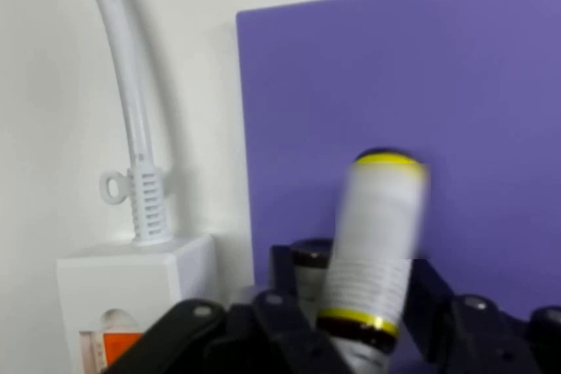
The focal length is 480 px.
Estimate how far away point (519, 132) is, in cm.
16.1
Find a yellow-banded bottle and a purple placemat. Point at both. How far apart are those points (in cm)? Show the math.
Yellow-banded bottle: pixel (378, 215), depth ~ 15.3 cm
Purple placemat: pixel (493, 117), depth ~ 16.2 cm
Offset across the image ~ 5.3 cm
Depth offset = 16.2 - 15.3 = 0.9 cm
Straight-line distance = sqrt(offset across the image**2 + depth offset**2) = sqrt(5.3**2 + 0.9**2) = 5.4 cm
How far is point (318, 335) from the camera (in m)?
0.10
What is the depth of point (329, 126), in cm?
17.6
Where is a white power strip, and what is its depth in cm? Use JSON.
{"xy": [133, 281], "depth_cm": 16.3}
